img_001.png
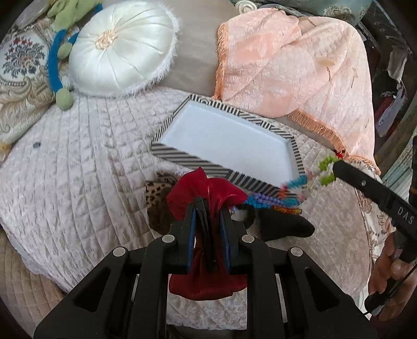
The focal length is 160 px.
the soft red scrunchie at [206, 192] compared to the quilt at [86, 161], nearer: The soft red scrunchie
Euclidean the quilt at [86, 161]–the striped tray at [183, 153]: 18.9 centimeters
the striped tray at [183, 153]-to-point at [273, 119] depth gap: 27.6 centimeters
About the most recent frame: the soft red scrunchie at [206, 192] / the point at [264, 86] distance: 50.0 centimeters
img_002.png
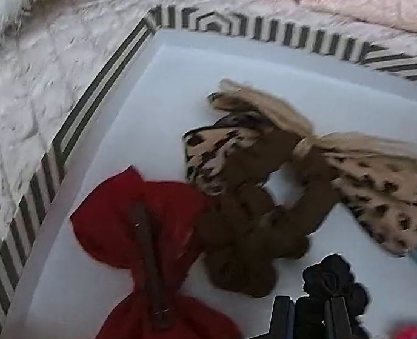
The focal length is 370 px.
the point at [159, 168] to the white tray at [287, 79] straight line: 10.6 centimeters
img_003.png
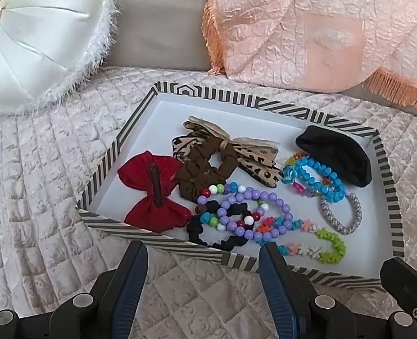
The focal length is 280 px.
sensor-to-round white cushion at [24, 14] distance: 31.1 centimeters
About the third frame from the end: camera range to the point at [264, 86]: 47.0 centimeters
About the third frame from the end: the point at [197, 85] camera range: 52.9 centimeters
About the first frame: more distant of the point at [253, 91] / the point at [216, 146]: The point at [253, 91]
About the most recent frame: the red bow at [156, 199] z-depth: 27.3 centimeters
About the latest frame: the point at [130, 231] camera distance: 24.4 centimeters
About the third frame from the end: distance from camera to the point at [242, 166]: 33.6 centimeters
